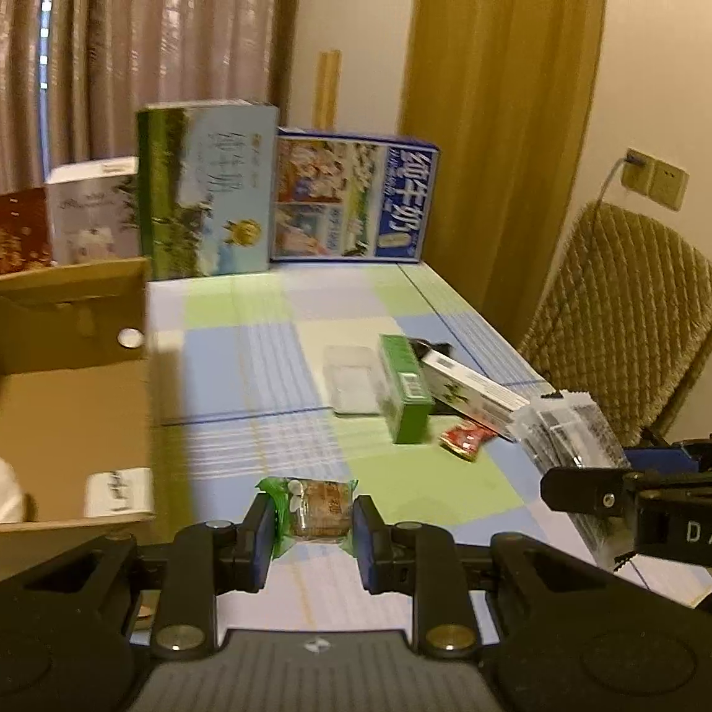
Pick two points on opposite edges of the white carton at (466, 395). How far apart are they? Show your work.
Real span ~ 4.7 cm
Edge pixels: (458, 411), (479, 373)
Span in the image = sqrt((479 - 458)**2 + (411 - 373)**2) = 43 px
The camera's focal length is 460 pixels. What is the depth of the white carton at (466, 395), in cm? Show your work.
Distance = focal length * real span / span in the image = 460 * 4.7 / 43 = 50.3 cm
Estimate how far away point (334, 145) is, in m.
0.660
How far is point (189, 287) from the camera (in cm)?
67.8
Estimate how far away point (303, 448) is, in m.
0.440
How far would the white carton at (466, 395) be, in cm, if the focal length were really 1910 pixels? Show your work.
Distance = focal length * real span / span in the image = 1910 * 4.7 / 43 = 208.8 cm
